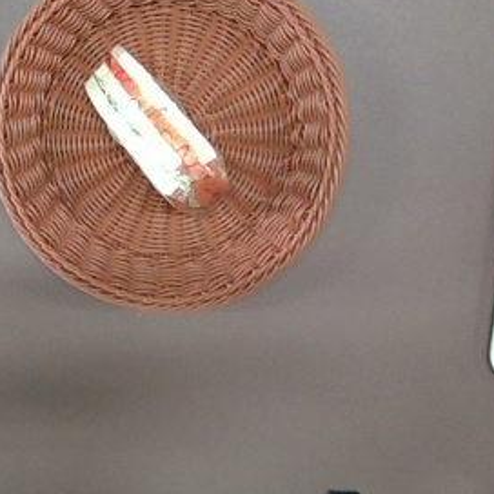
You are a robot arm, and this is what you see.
Q1. Comparing the round reddish-brown basket @ (46, 233) with the sandwich @ (157, 131), which is smaller in real life?
(A) the sandwich
(B) the round reddish-brown basket
A1. (A)

Q2. The round reddish-brown basket @ (46, 233) is fixed in place; which horizontal direction should the sandwich @ (157, 131) be shifted to reach it?
(A) left
(B) right
A2. (A)

Q3. Image-space vertical direction needed to move the sandwich @ (157, 131) onto the round reddish-brown basket @ (46, 233): up or down?
(A) down
(B) up
A3. (A)

